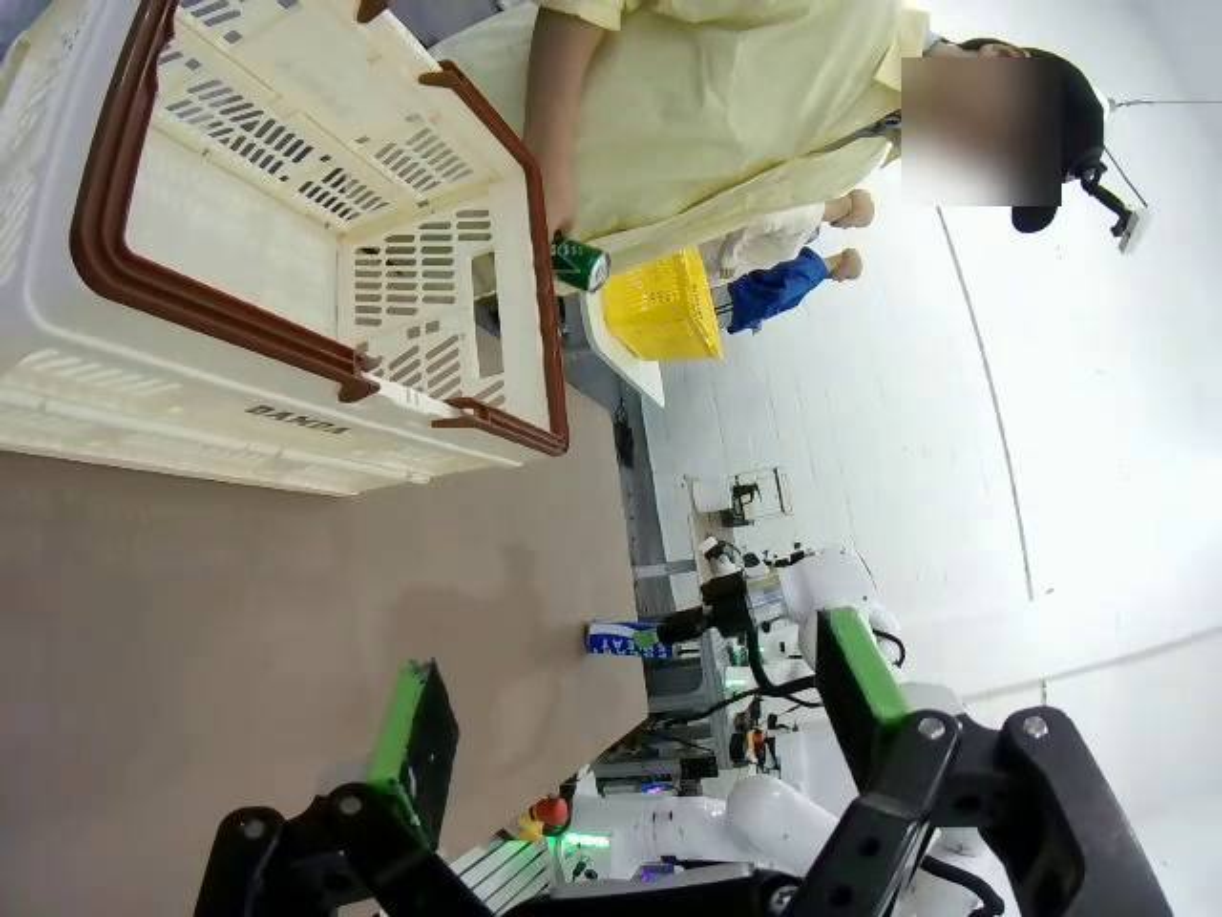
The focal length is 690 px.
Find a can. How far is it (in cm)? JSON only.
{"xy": [608, 639], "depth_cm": 98.9}
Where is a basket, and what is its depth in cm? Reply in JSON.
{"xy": [659, 310], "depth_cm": 146.8}
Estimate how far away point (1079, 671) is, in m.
3.539
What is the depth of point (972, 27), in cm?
391.8
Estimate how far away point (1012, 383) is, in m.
3.896
